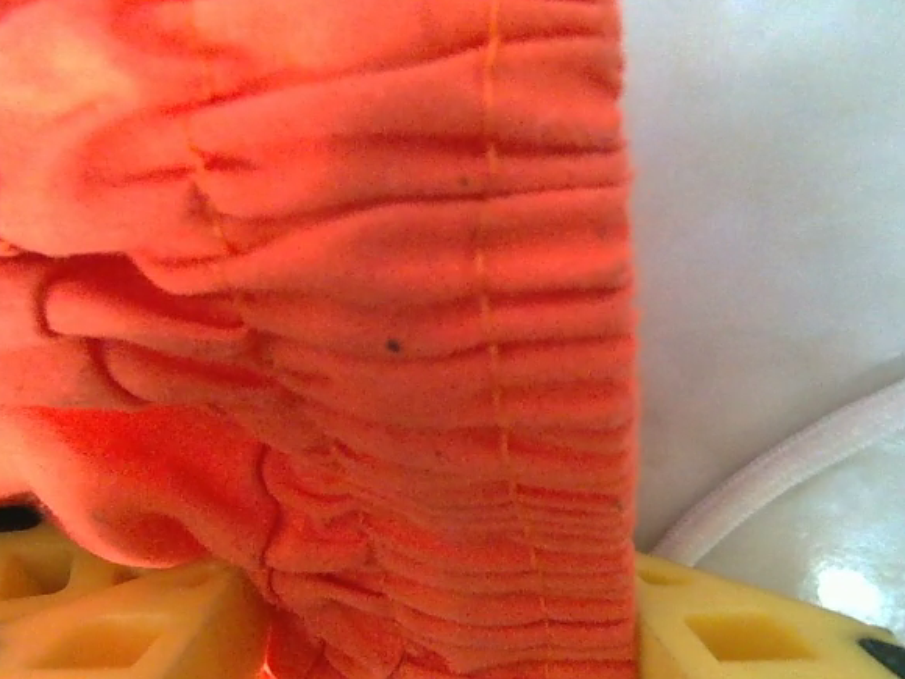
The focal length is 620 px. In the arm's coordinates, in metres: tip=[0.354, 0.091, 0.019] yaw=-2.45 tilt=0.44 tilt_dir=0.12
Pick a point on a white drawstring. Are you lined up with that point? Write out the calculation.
White drawstring: at (876, 417)
Spot straight below the gripper: (427, 577)
Gap right in the image ≈ 0.057 m
Gap up in the image ≈ 0.029 m
Image right, in the arm's axes = (cos(yaw), sin(yaw)) = (cos(-2.45), sin(-2.45)) = (-0.770, -0.638)
Image up, in the arm's axes = (-sin(yaw), cos(yaw)) = (0.638, -0.770)
Move = gap right * image right + gap up * image up = 0.057 * (-0.770, -0.638) + 0.029 * (0.638, -0.770) = (-0.025, -0.059) m
Target = tip + move = (0.354, 0.091) + (-0.025, -0.059) = (0.329, 0.032) m
Distance to move = sqrt((-0.025)^2 + (-0.059)^2) = 0.064 m
Lined up (within 0.02 m)? 0.064 >= 0.02, so no
